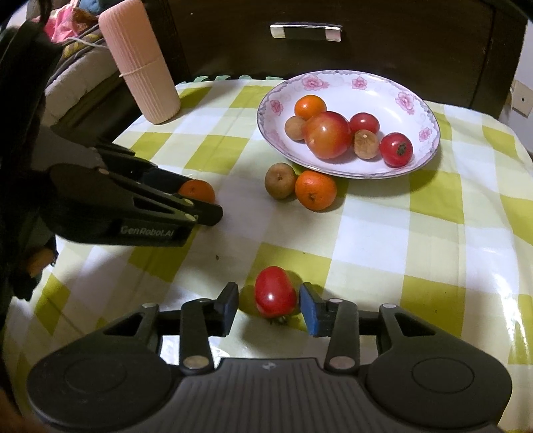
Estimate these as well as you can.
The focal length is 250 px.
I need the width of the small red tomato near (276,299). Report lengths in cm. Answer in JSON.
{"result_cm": 2.3}
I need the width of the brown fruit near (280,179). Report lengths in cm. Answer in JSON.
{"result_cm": 2.5}
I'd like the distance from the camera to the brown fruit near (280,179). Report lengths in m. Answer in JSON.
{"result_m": 0.198}
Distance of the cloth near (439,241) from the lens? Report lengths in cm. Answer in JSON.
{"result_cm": 16.9}
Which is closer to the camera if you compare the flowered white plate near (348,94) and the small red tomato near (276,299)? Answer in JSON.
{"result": "small red tomato"}
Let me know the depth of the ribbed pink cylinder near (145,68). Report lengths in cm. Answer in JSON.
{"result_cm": 23.0}
